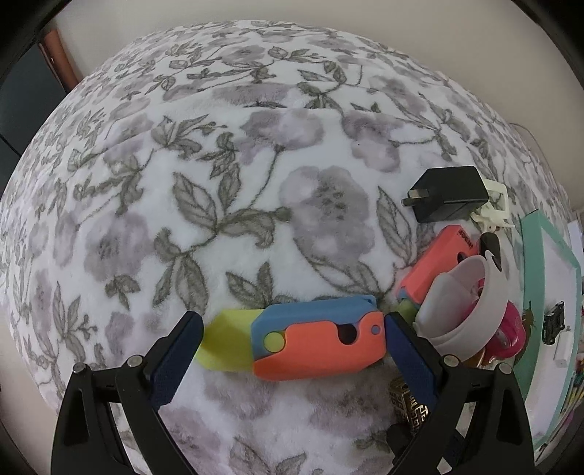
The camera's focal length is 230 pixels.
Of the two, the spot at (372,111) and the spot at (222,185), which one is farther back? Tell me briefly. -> The spot at (372,111), it's more distant.
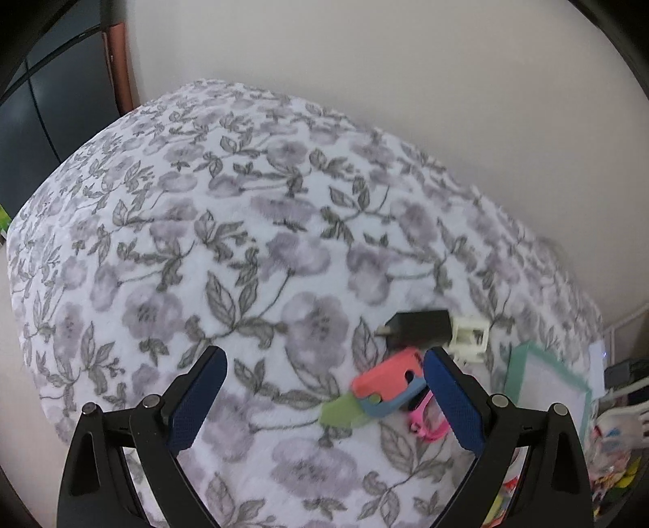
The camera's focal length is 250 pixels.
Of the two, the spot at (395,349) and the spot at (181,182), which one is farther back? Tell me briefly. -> The spot at (181,182), it's more distant.
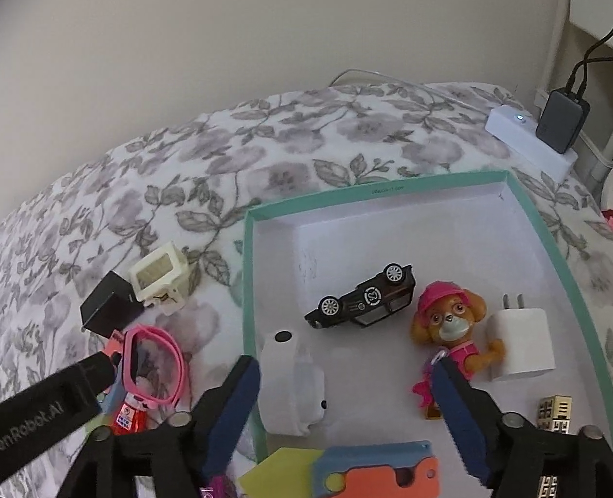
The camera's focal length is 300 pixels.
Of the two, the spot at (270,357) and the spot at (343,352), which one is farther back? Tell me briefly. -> The spot at (343,352), it's more distant.
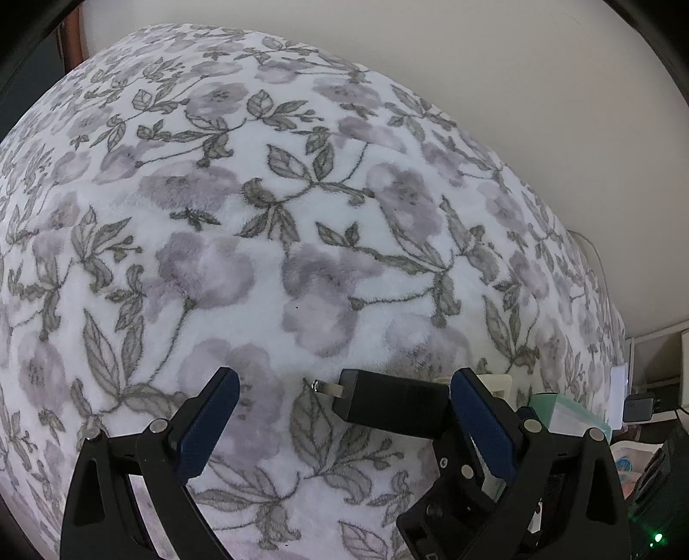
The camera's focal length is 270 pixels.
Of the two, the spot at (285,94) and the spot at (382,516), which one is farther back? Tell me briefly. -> The spot at (285,94), it's more distant.
